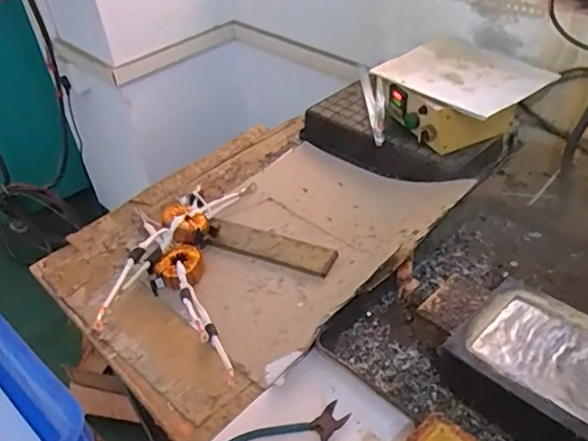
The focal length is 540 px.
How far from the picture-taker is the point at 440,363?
0.644m

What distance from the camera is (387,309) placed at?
72.2 cm

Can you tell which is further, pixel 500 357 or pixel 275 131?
pixel 275 131

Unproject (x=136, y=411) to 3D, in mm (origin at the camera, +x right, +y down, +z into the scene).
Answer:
(-427, 515, 1460)

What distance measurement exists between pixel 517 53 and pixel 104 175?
1245mm

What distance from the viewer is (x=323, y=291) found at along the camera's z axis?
2.575ft

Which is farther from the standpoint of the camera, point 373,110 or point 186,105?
point 186,105

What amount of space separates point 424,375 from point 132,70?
1118 millimetres

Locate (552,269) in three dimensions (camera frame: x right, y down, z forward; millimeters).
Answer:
(362, 68, 752)

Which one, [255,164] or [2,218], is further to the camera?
[2,218]

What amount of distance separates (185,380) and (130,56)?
101.4 centimetres

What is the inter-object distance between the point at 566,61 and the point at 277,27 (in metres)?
0.748

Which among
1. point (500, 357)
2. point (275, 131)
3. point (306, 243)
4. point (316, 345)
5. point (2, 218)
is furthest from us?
point (2, 218)

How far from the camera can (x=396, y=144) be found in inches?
38.31

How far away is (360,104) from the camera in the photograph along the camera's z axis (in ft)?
3.564

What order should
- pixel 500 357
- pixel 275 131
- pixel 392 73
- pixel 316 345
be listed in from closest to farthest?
pixel 500 357 → pixel 316 345 → pixel 392 73 → pixel 275 131

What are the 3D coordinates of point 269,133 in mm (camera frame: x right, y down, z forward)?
(-49, -177, 1112)

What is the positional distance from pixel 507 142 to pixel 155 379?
725 millimetres

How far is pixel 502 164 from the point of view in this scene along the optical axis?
0.964 meters

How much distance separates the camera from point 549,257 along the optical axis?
0.768 metres

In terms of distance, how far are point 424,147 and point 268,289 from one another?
37.0 centimetres

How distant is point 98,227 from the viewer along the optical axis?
0.935m

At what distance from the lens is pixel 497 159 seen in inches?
38.30
